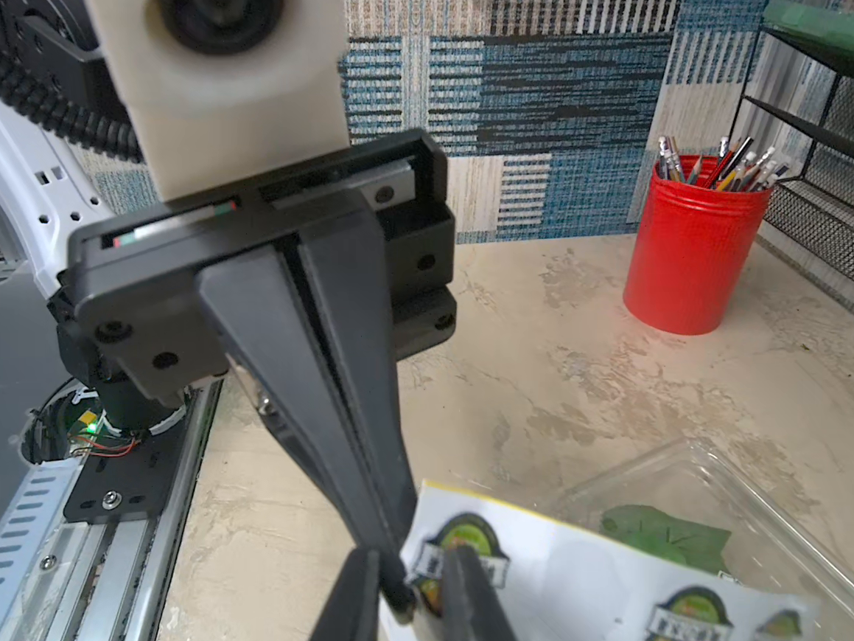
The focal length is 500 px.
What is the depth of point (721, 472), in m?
0.407
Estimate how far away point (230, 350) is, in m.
0.121
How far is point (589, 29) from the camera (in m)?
0.630
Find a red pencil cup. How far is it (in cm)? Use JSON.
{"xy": [697, 231], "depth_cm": 49.4}
